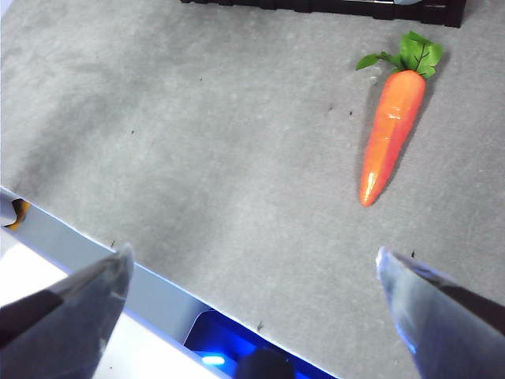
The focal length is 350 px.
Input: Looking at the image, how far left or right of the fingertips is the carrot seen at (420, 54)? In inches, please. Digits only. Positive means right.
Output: +6.5
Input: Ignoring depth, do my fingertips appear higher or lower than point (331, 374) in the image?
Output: Higher.
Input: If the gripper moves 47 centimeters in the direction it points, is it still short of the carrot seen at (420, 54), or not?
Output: No.
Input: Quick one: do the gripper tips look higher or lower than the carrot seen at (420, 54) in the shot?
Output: Lower.
